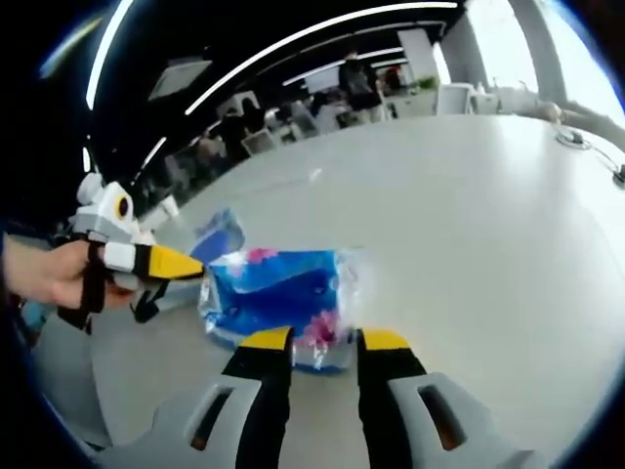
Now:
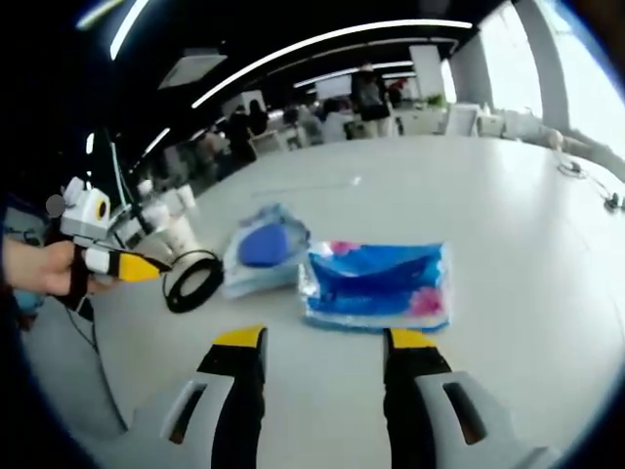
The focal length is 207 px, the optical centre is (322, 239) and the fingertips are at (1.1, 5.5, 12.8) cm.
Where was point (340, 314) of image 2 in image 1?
[238, 331]
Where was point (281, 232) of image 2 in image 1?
[225, 239]
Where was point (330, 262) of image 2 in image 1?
[235, 274]
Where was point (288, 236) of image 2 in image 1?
[227, 245]
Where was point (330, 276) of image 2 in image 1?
[227, 291]
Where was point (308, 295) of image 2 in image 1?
[207, 311]
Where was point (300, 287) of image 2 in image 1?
[200, 303]
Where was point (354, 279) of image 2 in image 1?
[252, 294]
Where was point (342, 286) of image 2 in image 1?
[245, 300]
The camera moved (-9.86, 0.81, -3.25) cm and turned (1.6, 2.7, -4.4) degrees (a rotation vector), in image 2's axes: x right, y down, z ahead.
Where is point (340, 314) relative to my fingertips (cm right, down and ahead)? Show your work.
Match in image 1: (238, 331)
Lens distortion: too large to triangulate
Estimated depth ~ 17.4 cm
Right of the camera ~ 1.6 cm
Down from the camera ~ 6.6 cm
Offset = (right, down, depth) - fingertips = (1.6, 6.6, 17.4) - (1.1, 5.5, 12.8) = (0.5, 1.1, 4.6) cm
Between the fingers? no
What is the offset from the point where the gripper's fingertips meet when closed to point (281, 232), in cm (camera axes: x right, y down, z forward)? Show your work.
Match in image 1: (225, 239)
Lens distortion: too large to triangulate
Estimated depth ~ 31.1 cm
Right of the camera = (x - centre x) * depth / focal length = (281 - 322) * 31.1 / 207 = -6.2 cm
Down from the camera = (y - centre y) * depth / focal length = (232 - 239) * 31.1 / 207 = -1.1 cm
Offset = (right, down, depth) - fingertips = (-6.2, -1.1, 31.1) - (1.1, 5.5, 12.8) = (-7.3, -6.6, 18.3) cm
Between the fingers? no
